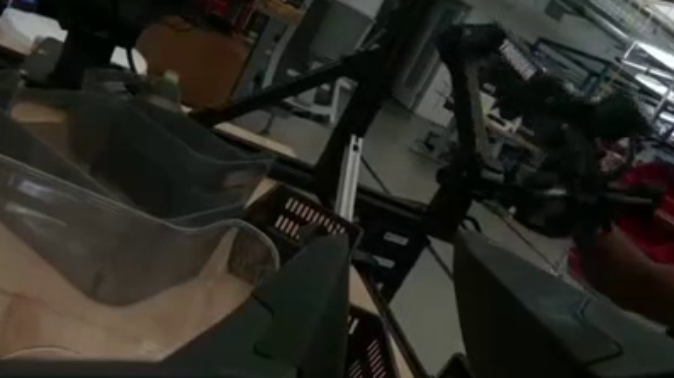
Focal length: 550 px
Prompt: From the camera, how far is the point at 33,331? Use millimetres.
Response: about 353mm

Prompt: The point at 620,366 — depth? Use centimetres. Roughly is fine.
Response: about 6cm

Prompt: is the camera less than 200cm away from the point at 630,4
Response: nope

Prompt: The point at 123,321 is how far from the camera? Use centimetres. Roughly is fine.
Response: about 40cm

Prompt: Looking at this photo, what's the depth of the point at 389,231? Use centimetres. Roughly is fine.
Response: about 85cm

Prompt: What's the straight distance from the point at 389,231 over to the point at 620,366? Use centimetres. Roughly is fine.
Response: about 79cm

